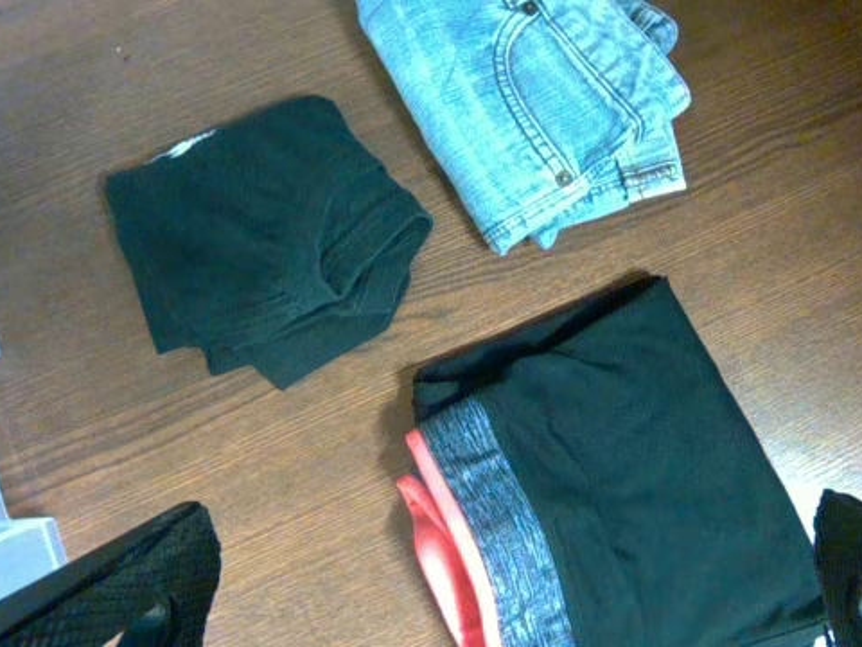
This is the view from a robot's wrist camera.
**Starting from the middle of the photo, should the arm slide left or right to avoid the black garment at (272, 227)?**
right

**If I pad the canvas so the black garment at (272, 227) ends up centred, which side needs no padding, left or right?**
right

